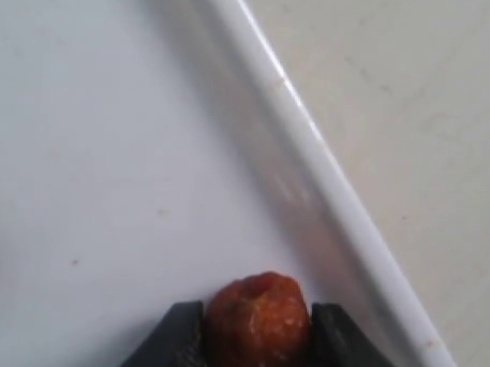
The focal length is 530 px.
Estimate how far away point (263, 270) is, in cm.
12.3
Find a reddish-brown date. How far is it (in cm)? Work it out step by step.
Position in the image: (258, 339)
Opposite edges: (204, 348), (309, 324)
Span in pixels = √((309 - 204)² + (348 - 324)²) = 108 px
Real span ≈ 2.2 cm
Distance from the camera = focal length × real span / span in pixels = 530 × 2.2 / 108 = 10.8 cm
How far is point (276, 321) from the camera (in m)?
0.103
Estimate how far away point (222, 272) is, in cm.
12.3
